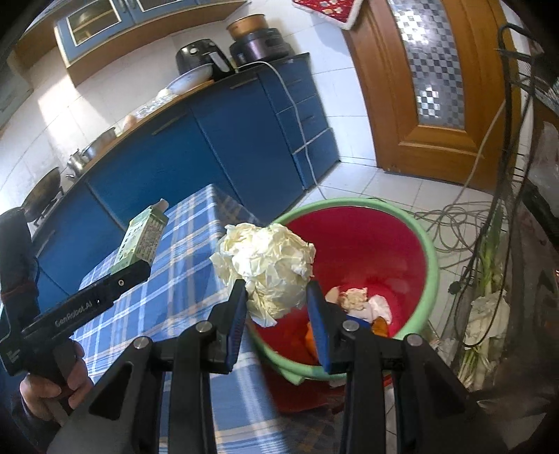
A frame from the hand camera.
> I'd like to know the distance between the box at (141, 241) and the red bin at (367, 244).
12.5 in
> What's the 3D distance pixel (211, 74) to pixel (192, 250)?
31.4 in
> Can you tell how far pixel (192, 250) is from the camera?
12.7 in
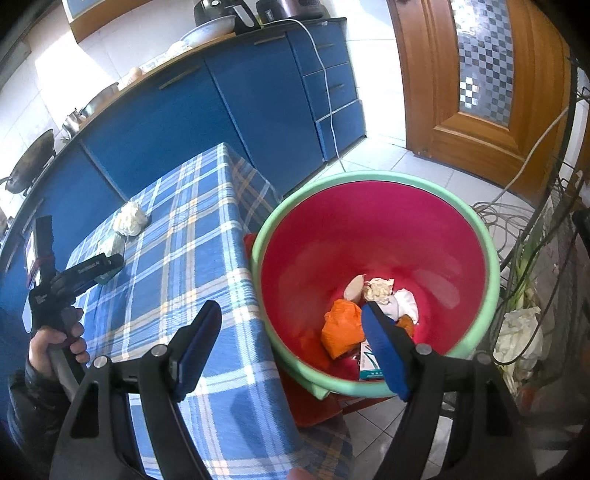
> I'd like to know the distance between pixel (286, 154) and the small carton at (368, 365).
35.5 in
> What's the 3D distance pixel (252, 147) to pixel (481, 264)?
33.5 in
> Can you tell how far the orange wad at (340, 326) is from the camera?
13.1 in
